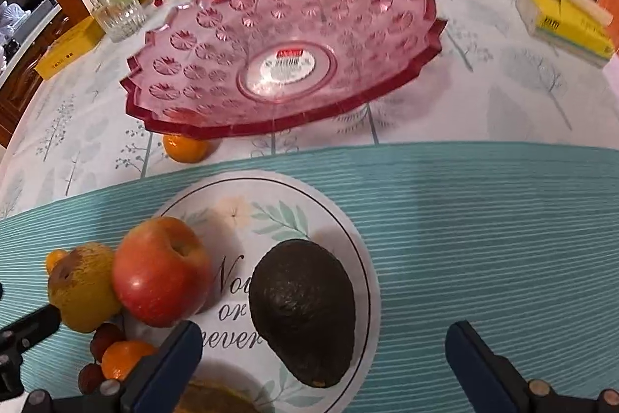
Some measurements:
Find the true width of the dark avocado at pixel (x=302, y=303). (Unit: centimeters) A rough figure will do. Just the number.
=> 7
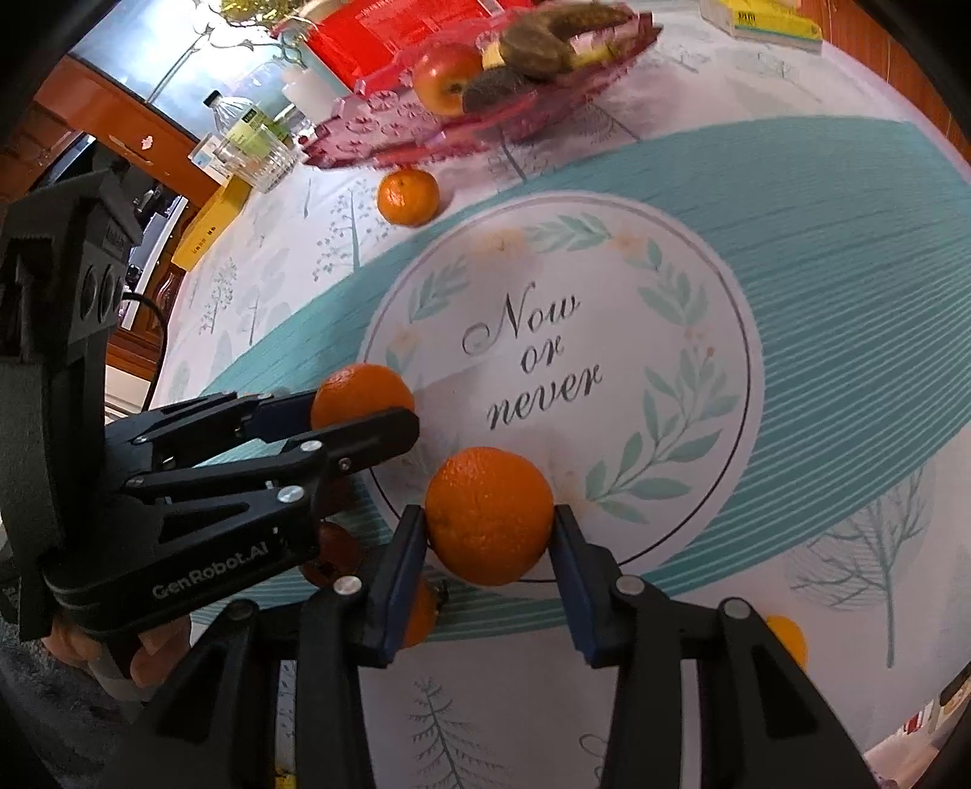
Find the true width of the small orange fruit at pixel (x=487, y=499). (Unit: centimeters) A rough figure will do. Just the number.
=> 4
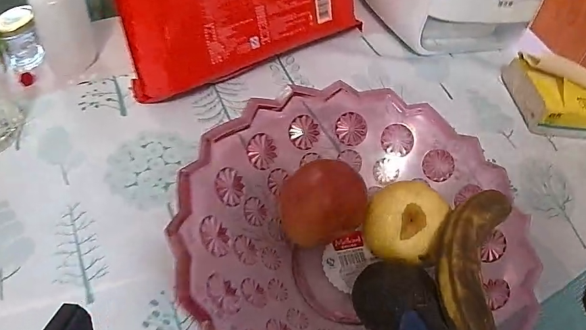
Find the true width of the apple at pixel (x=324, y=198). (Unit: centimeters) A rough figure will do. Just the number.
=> 7
